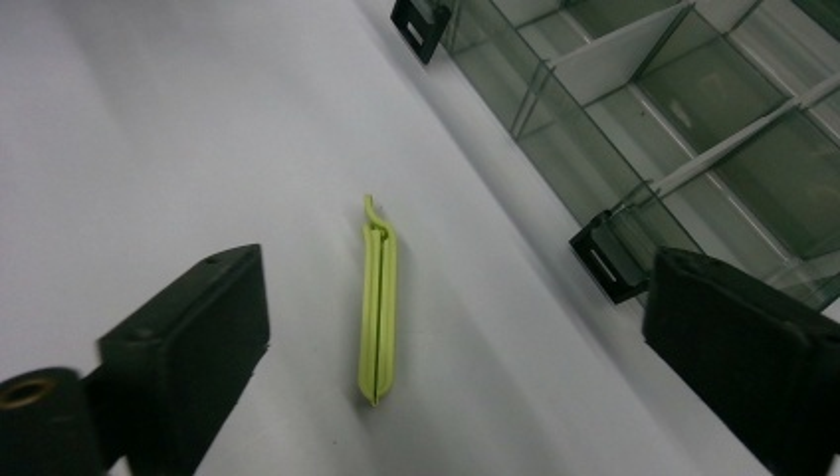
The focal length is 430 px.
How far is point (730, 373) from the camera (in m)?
0.071
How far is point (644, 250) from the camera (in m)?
0.123
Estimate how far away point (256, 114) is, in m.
0.169
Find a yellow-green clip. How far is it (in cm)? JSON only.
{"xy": [379, 306], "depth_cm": 13.5}
